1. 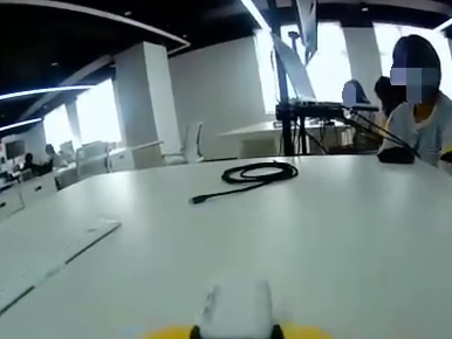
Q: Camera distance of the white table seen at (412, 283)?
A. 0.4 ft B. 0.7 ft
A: A. 0.4 ft
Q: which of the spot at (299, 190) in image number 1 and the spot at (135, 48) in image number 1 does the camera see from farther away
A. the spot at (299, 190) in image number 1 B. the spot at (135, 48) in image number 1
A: B. the spot at (135, 48) in image number 1
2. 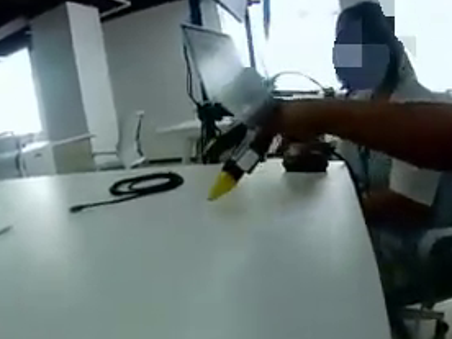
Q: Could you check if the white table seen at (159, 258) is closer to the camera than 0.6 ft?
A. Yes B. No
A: B. No
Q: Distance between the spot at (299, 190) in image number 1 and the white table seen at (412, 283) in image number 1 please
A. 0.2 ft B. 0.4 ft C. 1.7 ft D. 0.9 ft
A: D. 0.9 ft
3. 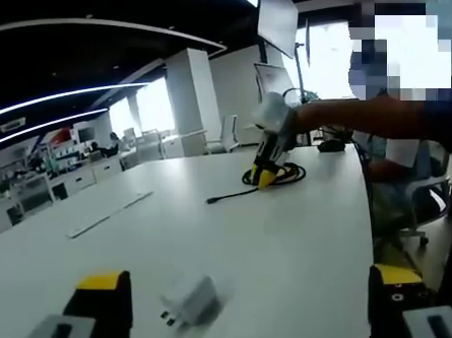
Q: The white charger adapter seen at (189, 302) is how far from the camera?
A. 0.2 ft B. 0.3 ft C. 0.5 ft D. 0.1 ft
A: C. 0.5 ft
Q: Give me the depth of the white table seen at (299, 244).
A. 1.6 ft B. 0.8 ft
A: B. 0.8 ft
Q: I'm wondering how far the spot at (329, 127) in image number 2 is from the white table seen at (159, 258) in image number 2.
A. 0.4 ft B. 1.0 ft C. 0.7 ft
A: B. 1.0 ft
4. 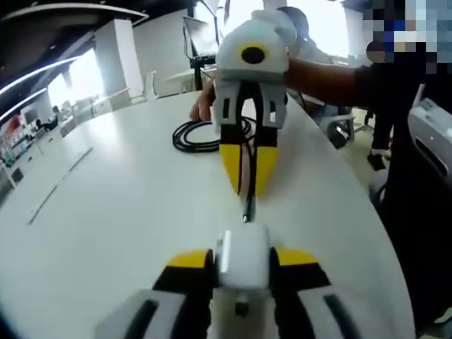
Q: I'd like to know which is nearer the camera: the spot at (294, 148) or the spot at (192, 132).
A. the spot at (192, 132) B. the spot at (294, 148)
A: B. the spot at (294, 148)
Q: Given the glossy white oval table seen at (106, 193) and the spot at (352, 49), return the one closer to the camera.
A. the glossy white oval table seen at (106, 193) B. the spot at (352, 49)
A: A. the glossy white oval table seen at (106, 193)
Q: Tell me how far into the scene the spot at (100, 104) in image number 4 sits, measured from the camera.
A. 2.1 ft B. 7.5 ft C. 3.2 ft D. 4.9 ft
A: B. 7.5 ft
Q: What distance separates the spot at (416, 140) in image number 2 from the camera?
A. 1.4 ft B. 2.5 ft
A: A. 1.4 ft
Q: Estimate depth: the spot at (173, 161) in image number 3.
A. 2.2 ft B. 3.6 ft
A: B. 3.6 ft
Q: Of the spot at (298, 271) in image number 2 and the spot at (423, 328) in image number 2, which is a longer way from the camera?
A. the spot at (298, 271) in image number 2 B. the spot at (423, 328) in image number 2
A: B. the spot at (423, 328) in image number 2
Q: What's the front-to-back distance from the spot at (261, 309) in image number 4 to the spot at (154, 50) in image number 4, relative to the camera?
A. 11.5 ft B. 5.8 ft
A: A. 11.5 ft
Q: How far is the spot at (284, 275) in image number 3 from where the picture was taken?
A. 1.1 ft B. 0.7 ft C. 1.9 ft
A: B. 0.7 ft
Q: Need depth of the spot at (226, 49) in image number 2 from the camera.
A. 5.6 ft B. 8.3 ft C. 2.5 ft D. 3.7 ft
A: D. 3.7 ft
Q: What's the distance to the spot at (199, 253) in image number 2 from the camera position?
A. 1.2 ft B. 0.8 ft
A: A. 1.2 ft
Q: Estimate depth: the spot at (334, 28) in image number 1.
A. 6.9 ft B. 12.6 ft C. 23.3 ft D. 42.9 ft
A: B. 12.6 ft
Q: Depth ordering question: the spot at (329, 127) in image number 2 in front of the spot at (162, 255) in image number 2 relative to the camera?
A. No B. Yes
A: A. No
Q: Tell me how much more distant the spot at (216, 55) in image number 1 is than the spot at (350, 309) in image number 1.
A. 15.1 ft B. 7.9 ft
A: A. 15.1 ft
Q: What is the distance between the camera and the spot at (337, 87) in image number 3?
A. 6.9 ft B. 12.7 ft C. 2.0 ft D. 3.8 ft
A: B. 12.7 ft
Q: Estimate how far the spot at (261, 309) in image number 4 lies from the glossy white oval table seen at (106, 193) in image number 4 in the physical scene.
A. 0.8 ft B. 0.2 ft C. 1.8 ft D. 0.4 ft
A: A. 0.8 ft
